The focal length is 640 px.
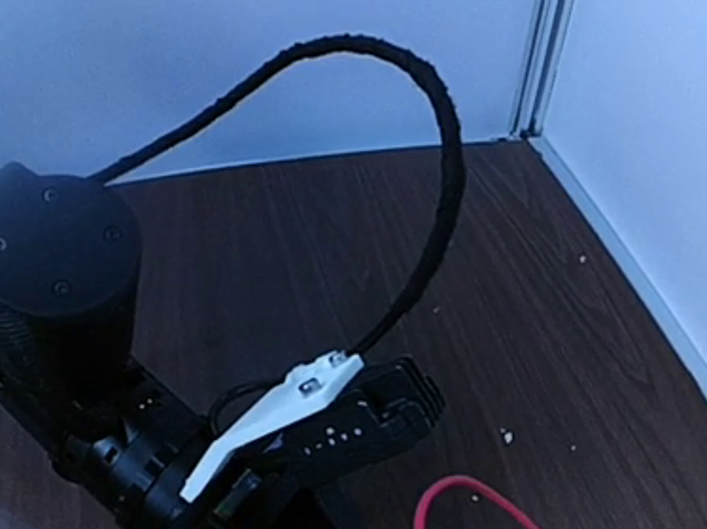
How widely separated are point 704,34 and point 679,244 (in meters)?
0.190

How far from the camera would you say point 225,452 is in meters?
0.208

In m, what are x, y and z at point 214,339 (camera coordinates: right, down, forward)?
(-0.108, 0.056, 0.487)

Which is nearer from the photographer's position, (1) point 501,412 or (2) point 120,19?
(1) point 501,412

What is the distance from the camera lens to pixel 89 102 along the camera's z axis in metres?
0.619

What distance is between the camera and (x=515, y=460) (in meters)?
0.414

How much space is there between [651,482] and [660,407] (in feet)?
0.230

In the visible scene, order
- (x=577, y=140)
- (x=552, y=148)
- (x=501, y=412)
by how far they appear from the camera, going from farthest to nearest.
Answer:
1. (x=552, y=148)
2. (x=577, y=140)
3. (x=501, y=412)

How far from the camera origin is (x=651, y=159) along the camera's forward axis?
54.9cm

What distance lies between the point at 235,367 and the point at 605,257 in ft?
1.146

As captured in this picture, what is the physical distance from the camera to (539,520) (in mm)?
380

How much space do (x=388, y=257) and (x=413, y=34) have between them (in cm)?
26.3

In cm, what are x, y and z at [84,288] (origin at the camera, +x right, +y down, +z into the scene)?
(-8.1, 0.6, 18.2)

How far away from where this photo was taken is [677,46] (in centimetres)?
48.6

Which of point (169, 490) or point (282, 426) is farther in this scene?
point (169, 490)

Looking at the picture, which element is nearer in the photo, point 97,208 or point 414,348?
point 97,208

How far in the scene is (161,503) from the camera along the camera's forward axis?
222mm

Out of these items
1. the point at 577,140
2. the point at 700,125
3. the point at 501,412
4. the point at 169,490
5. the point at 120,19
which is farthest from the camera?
the point at 577,140

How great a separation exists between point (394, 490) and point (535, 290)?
228 mm

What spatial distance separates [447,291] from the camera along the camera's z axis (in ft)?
1.741

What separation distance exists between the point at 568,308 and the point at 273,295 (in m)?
0.247

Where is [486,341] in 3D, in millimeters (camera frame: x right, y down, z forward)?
(104, 60, 493)

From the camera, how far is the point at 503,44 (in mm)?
690
